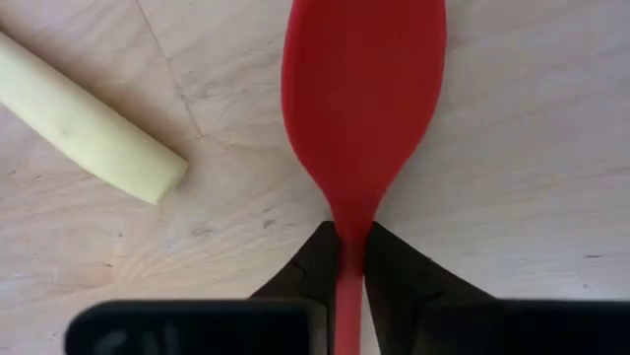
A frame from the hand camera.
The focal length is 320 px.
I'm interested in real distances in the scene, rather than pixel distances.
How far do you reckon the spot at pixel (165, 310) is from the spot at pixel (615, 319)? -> Roughly 1.9 inches.
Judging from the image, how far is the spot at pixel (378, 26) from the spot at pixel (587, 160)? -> Roughly 2.5 inches.
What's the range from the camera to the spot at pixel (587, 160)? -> Roughly 3.2 inches.
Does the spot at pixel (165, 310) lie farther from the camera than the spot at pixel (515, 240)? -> No.
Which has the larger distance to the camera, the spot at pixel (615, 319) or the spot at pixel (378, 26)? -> The spot at pixel (378, 26).
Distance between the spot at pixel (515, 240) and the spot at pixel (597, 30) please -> Roughly 2.1 inches.
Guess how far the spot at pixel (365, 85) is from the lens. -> Roughly 3.3 inches.
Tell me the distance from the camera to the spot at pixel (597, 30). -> Roughly 2.9 inches.
